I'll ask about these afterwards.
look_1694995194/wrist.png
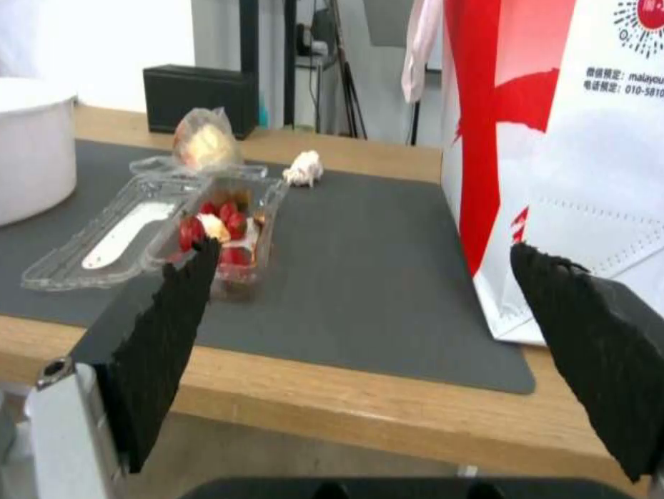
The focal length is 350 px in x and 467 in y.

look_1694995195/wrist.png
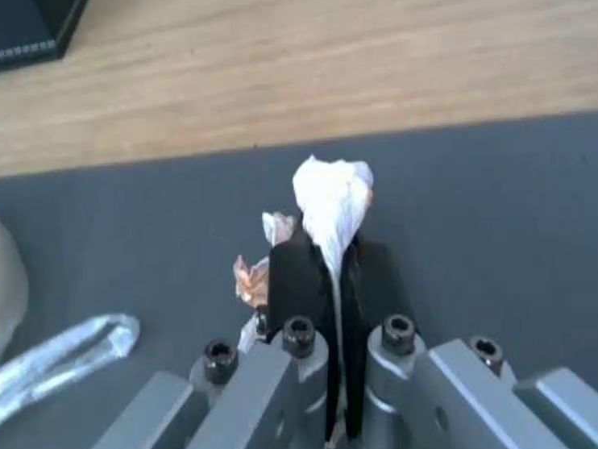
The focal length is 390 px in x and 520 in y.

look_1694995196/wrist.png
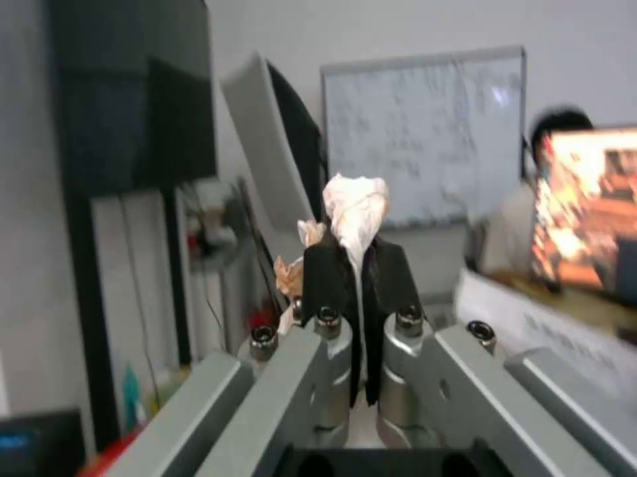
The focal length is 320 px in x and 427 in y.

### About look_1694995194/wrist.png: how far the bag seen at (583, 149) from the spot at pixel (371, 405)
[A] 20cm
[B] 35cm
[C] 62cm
[A]

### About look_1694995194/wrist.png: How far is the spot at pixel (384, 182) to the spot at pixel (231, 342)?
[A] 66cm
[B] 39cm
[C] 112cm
[B]

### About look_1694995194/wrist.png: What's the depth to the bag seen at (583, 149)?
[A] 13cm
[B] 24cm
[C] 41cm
[B]

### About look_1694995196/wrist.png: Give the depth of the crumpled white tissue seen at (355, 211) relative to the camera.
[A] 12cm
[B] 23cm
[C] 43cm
[A]

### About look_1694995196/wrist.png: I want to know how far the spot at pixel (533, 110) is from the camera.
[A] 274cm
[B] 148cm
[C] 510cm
[A]

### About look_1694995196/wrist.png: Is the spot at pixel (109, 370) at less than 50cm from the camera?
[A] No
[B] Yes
[A]

